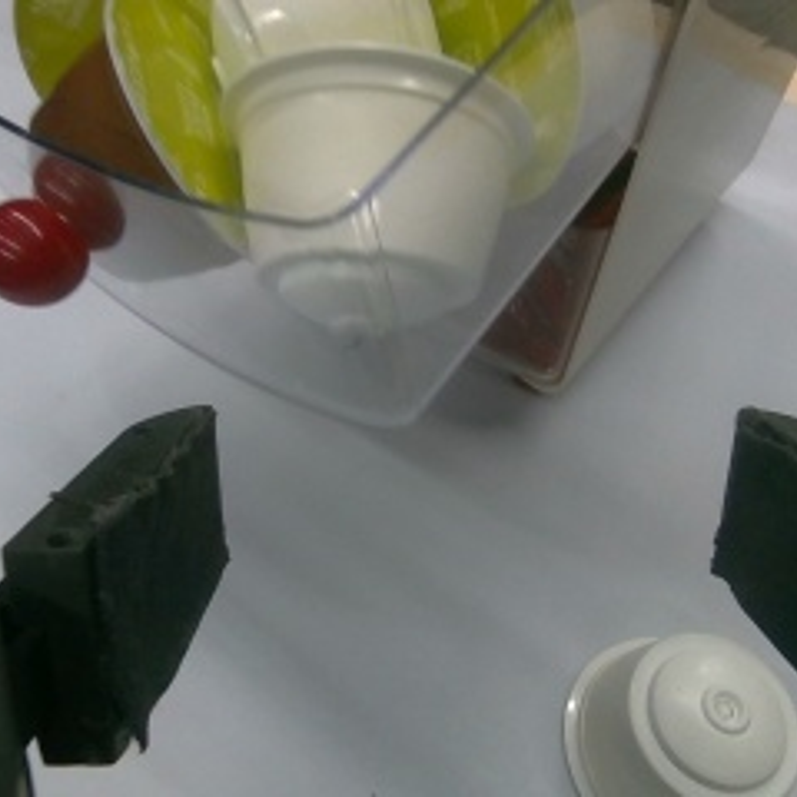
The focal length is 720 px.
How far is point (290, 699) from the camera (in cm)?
18.1
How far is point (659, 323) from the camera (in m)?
0.263
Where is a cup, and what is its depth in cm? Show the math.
Pixel: (323, 107)
Edge pixels: (376, 48), (376, 333)
Span in the image = 333 - 48 = 285 px
True span ≈ 4.2 cm
Distance from the camera = focal length · true span / span in the image = 720 · 4.2 / 285 = 10.6 cm
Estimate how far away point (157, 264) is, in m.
0.113
